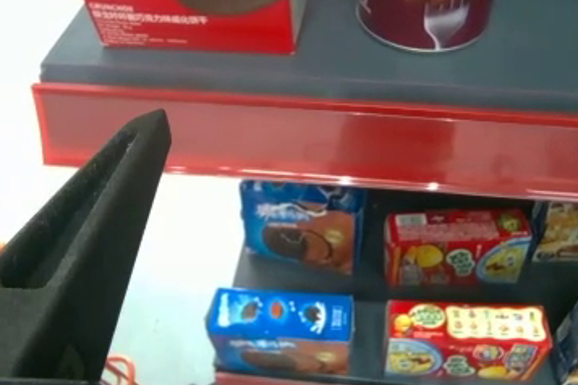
Need the orange box at column 454, row 340's length. Measure in cm. Format: JSON
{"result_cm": 14.4}
